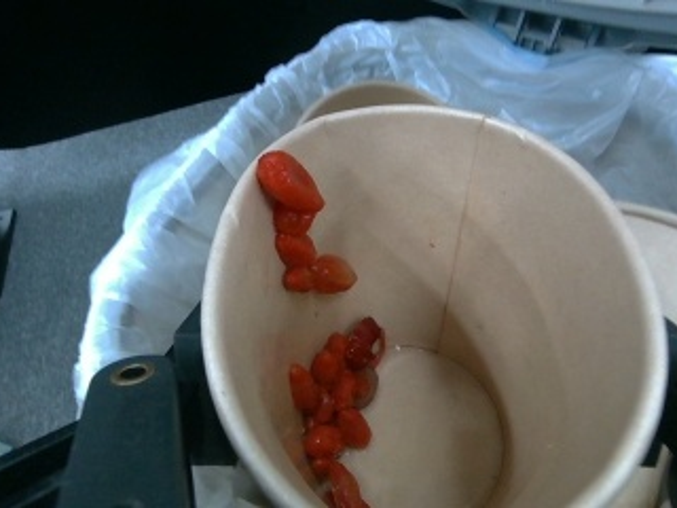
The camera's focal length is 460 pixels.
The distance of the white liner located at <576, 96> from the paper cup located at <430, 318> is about 104 millimeters.
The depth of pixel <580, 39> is 175 millimeters.
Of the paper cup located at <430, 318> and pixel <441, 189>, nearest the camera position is pixel <441, 189>.
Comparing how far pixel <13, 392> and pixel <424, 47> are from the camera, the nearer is pixel <424, 47>.
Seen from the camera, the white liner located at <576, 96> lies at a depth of 173 millimeters.
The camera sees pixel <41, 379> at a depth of 1062 millimeters.
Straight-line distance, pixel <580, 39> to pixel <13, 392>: 1255 millimeters.
